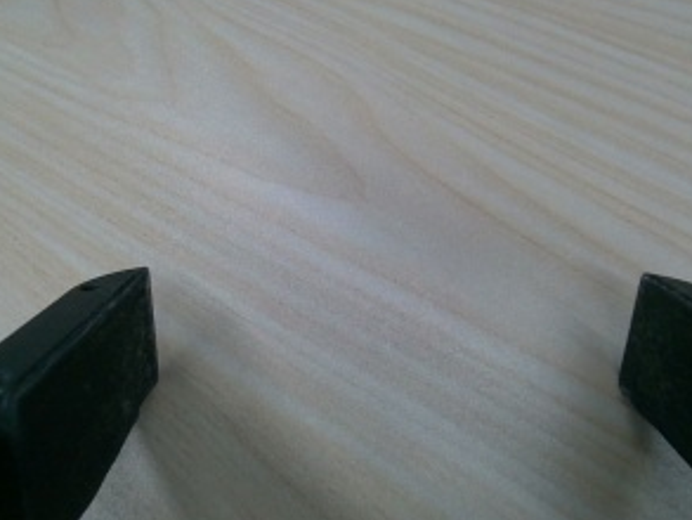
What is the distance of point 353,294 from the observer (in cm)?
10.8

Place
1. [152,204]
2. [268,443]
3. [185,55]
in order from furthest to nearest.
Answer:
[185,55] > [152,204] > [268,443]

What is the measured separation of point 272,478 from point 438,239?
2.33 inches

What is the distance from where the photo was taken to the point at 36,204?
0.12 meters

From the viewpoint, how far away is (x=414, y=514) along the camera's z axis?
0.294 ft

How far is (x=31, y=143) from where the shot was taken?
125mm

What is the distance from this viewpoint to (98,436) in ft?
0.22

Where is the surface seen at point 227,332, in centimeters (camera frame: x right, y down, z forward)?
(-2.4, 1.5, 10.4)

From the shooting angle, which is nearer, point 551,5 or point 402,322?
point 402,322

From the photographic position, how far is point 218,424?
0.10 metres

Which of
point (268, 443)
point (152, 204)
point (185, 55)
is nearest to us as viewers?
point (268, 443)

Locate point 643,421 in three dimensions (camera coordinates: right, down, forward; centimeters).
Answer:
(5.6, 3.0, 9.7)

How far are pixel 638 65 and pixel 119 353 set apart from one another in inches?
5.79

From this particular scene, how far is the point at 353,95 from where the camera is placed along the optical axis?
13.3 centimetres

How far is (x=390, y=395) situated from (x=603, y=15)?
128 millimetres

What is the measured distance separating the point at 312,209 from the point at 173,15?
7.8 cm

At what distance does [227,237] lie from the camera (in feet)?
0.37

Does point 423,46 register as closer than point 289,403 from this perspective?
No

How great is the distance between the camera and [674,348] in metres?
0.07

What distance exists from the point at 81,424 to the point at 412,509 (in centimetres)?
5.7

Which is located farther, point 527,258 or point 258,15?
point 258,15

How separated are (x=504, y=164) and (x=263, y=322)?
0.07 metres

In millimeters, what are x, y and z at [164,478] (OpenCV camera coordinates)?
(-33, 39, 91)
